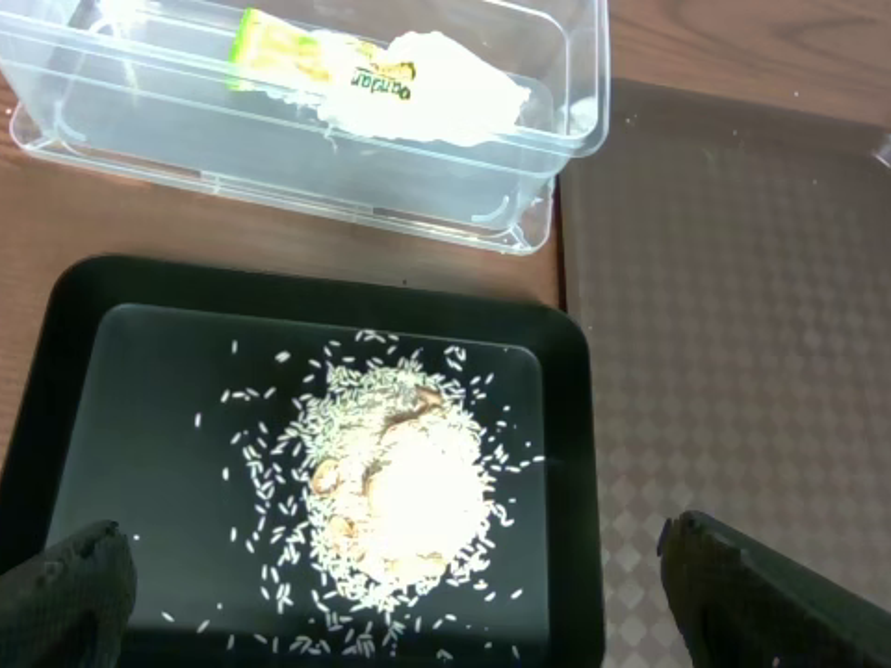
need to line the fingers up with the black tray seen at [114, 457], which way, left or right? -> Left
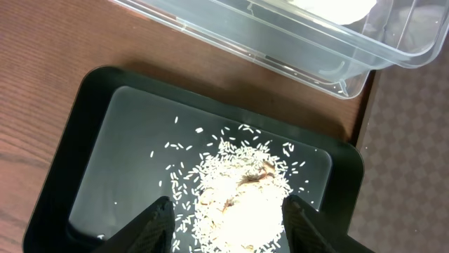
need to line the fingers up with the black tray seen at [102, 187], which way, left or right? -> Left
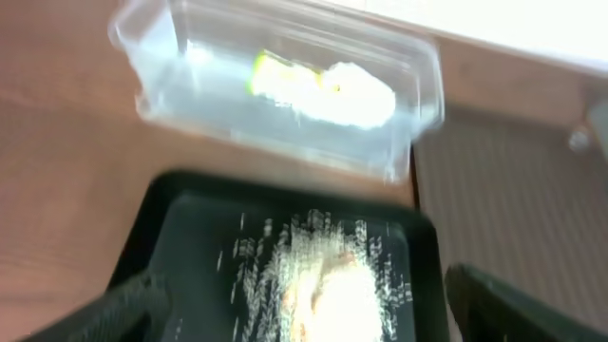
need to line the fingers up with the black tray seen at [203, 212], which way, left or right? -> Left
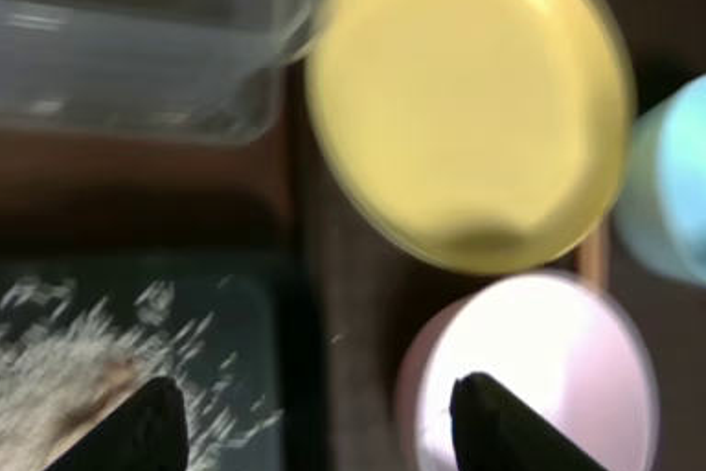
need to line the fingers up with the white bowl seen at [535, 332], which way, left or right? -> Right
